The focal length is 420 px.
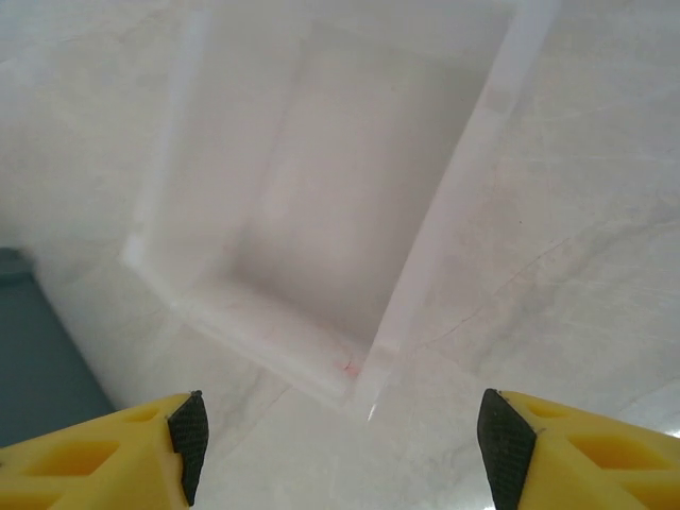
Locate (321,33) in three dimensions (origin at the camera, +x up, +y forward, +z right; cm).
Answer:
(11.6, 21.6, -0.7)

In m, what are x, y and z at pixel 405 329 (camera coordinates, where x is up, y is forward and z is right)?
(-0.039, 0.219, 0.037)

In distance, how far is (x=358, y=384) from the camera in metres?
0.23

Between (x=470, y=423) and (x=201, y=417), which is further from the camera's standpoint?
(x=470, y=423)

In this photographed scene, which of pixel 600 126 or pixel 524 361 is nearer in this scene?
pixel 600 126

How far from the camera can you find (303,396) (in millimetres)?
243

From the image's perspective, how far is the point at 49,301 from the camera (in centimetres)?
30.1

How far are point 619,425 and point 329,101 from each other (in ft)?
0.63

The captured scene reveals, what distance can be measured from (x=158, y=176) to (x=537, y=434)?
25.1 cm

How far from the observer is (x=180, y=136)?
0.25m

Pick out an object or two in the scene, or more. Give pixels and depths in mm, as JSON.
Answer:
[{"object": "white tray", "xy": [446, 213], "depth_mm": 206}]

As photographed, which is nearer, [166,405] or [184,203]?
[166,405]

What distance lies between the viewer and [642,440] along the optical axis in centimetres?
6.6

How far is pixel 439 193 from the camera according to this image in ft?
0.68

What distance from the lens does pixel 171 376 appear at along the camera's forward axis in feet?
0.90

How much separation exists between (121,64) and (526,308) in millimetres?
275

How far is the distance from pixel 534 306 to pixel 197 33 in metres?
0.24

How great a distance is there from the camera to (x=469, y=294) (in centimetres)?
20.7
